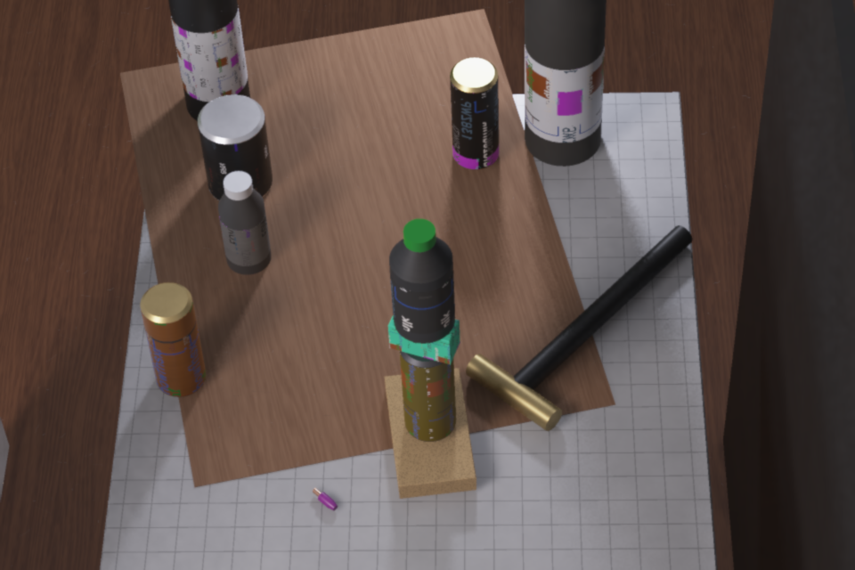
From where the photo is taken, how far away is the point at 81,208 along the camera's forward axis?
3.512 m

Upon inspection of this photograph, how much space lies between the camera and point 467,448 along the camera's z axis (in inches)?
90.25

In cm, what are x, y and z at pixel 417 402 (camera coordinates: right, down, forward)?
(-1.0, 11.7, 224.5)

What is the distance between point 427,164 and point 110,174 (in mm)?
1105

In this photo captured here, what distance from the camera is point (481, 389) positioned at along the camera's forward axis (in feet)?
7.768

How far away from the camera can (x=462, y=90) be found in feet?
8.081

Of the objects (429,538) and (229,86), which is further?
(229,86)

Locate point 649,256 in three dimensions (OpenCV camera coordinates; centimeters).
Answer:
(24.1, -3.0, 244.1)

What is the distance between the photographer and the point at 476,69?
8.128 feet

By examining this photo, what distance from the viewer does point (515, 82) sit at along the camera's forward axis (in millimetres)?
3653

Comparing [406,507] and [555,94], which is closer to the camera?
[406,507]

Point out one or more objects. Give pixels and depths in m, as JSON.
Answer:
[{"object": "bottle", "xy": [422, 284], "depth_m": 2.093}, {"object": "can", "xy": [173, 339], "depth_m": 2.294}]

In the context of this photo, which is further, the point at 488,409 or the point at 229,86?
the point at 229,86

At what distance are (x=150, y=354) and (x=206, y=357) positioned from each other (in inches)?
3.42

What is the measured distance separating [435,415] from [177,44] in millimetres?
573

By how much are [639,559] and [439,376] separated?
270mm

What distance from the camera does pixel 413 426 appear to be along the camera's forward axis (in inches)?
89.86

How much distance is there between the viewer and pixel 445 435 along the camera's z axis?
2.295m
